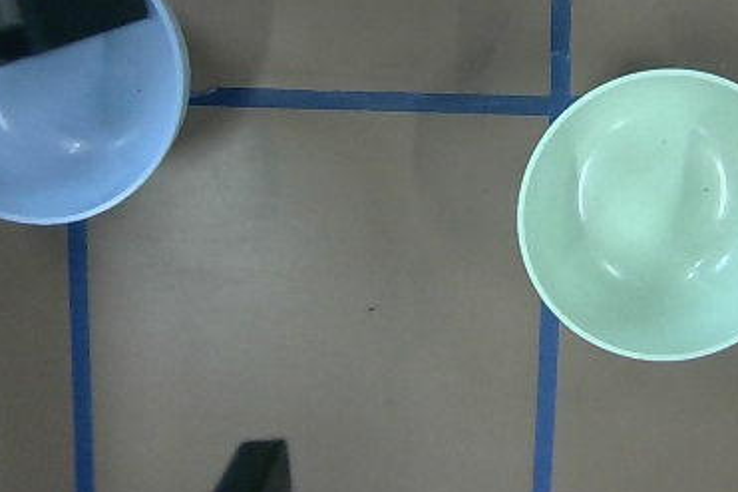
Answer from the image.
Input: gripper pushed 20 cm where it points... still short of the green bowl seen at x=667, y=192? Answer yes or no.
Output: Yes.
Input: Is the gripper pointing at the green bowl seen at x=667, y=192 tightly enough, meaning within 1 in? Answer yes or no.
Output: No.
